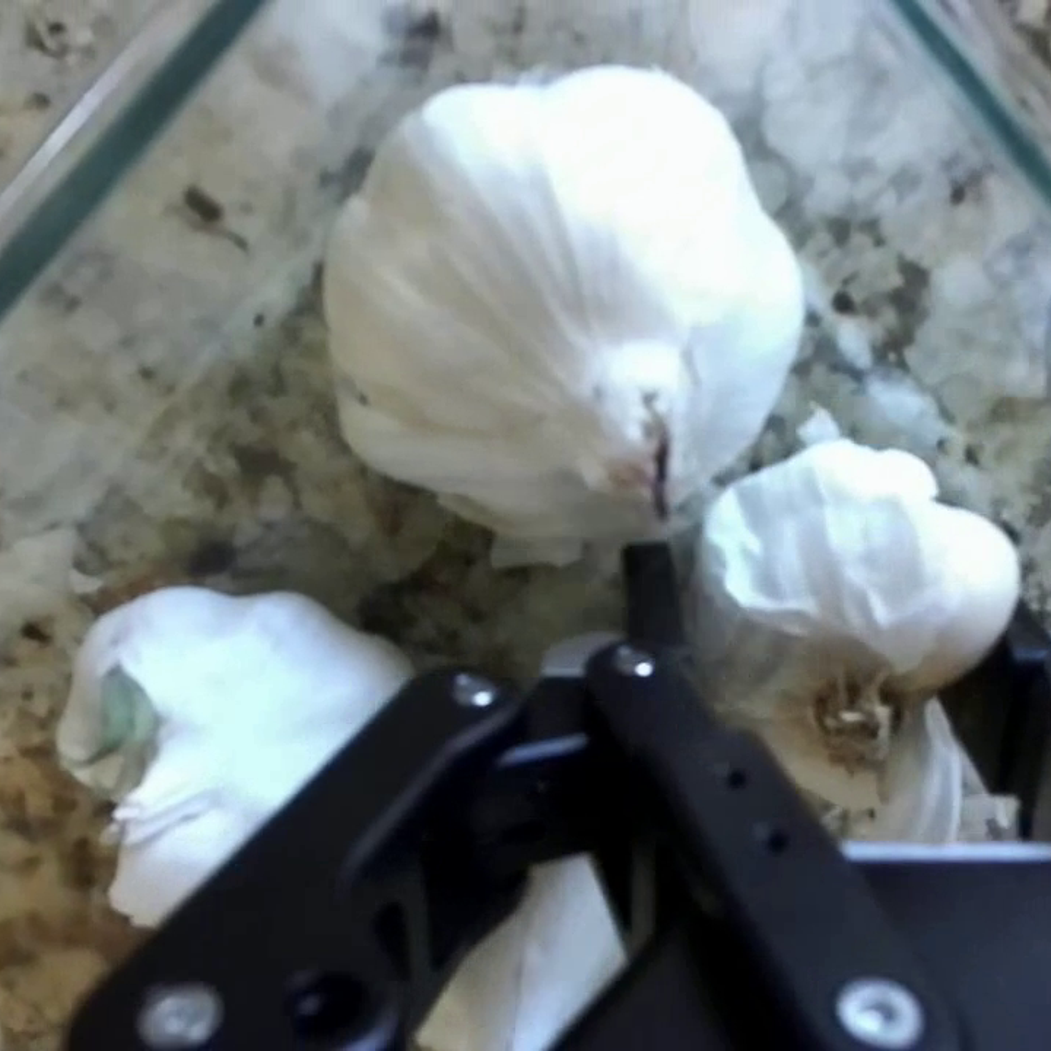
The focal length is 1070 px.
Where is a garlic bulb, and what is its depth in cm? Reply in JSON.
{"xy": [567, 275], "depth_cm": 12.0}
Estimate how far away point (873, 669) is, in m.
0.140
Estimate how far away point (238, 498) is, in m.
0.168
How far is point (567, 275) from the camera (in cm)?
12.0
